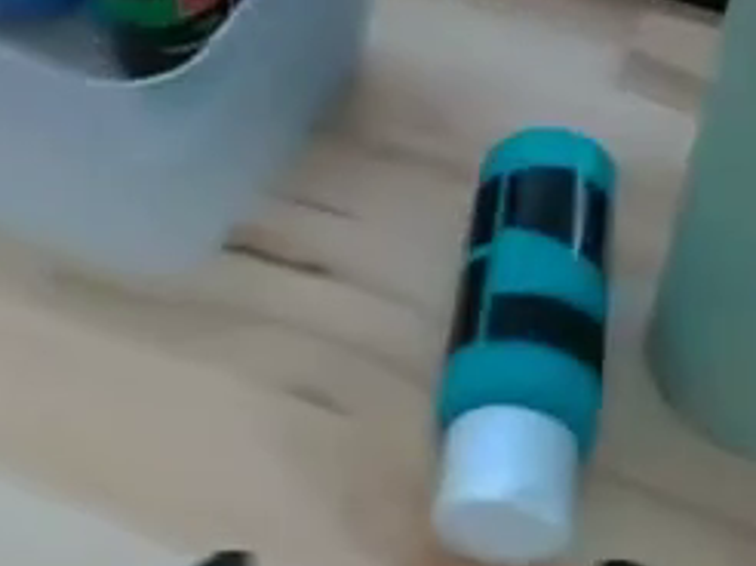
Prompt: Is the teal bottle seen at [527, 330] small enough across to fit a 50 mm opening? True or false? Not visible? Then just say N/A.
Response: True.

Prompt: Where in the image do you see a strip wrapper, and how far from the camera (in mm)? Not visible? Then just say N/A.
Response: N/A

